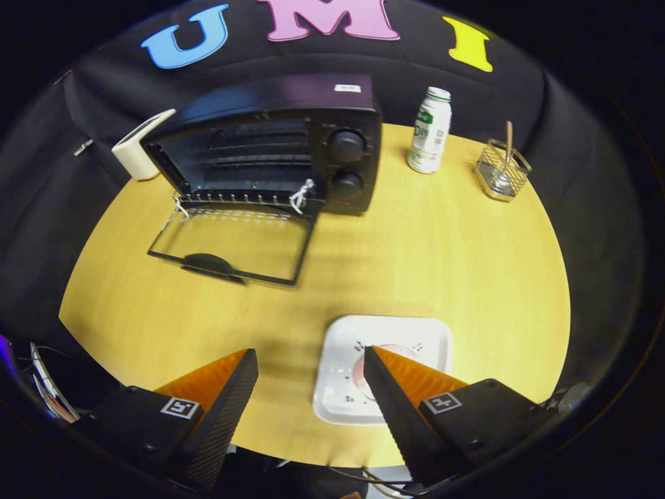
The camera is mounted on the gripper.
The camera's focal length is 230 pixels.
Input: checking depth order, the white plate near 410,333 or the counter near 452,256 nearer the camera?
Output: the white plate
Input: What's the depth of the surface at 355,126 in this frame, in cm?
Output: about 19.9 cm
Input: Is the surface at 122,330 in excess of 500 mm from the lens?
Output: no
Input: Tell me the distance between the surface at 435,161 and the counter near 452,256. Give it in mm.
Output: about 208 mm
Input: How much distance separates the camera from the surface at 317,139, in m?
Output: about 0.220 m
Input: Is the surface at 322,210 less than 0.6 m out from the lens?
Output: yes
